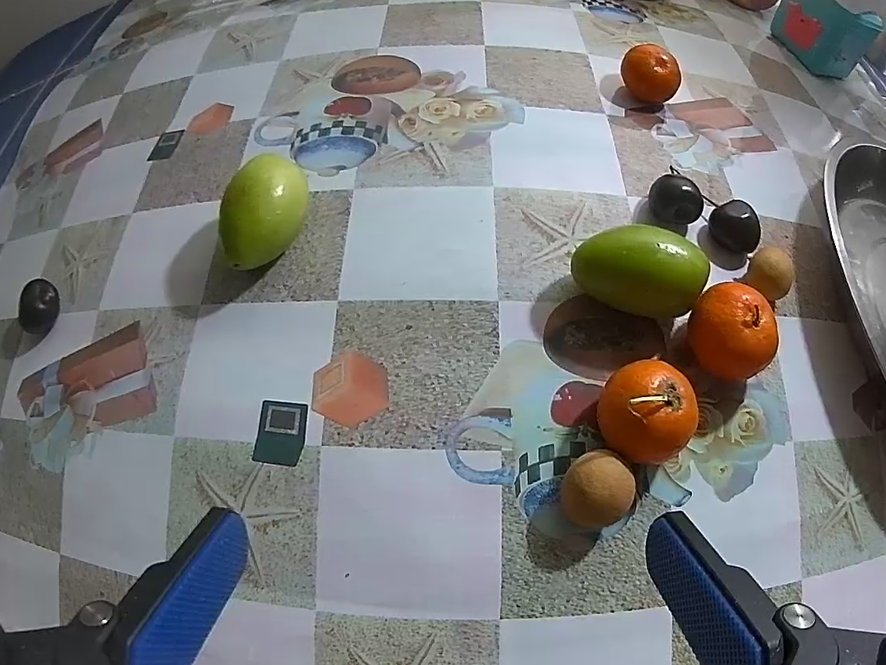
If the right half of the photo were blacked out, could you still see the green mango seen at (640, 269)?
No.
Treated as a south-up map, would the green mango lie to the south of the small tan round fruit seen at (597, 489)?
Yes.
If the image is revealed gradually from the bottom up, which of the small tan round fruit seen at (597, 489) or the green mango appears last?
The green mango.
If you had to point to where the green mango isn't, would you point right or left of centre?
Left.
